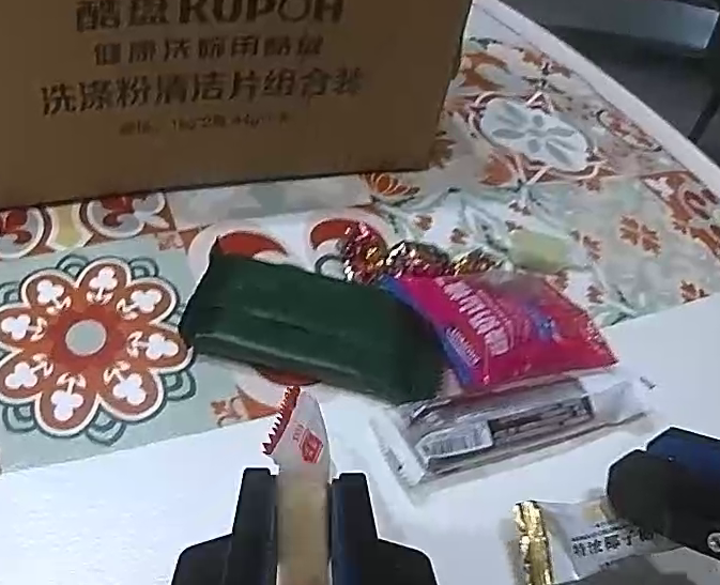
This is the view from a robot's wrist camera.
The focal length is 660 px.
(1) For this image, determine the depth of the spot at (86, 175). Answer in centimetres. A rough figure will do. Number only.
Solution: 26
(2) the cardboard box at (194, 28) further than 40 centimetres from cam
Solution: No.
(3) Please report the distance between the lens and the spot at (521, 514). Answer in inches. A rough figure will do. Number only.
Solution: 8
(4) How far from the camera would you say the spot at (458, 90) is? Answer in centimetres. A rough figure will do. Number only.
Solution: 41
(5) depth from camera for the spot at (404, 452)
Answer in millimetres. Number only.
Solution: 195
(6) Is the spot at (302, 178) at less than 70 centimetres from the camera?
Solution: Yes.
